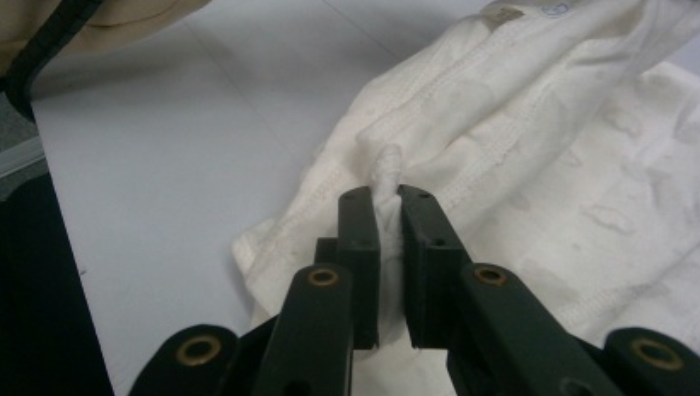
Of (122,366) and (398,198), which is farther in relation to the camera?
(122,366)

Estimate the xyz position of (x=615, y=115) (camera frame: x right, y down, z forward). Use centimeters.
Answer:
(13.2, -4.1, 18.3)

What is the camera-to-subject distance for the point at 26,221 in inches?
10.56

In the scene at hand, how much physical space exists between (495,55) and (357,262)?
9.9 centimetres

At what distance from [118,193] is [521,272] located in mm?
187

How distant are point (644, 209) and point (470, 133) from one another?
9.4cm

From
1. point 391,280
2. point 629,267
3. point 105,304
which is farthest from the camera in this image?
point 105,304

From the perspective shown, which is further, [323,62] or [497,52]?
[323,62]

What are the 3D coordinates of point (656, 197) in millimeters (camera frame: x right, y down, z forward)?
(132, 0, 159)

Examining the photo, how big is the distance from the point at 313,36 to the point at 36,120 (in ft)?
0.567

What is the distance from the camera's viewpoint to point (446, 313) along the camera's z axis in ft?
0.251

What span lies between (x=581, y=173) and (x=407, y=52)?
0.124 m

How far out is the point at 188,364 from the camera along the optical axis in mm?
53

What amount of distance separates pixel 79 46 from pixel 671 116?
1.009 feet

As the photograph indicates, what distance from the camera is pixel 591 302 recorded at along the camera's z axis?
0.122 m

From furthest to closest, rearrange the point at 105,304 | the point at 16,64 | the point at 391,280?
the point at 16,64, the point at 105,304, the point at 391,280

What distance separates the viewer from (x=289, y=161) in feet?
0.608

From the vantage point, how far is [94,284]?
0.521ft

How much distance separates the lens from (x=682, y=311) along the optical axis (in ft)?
0.382

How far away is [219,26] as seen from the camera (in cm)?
25.4

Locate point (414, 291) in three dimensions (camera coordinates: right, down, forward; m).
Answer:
(0.014, 0.020, 0.081)

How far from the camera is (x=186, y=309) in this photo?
150 mm

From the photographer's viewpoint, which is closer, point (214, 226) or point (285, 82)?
point (214, 226)
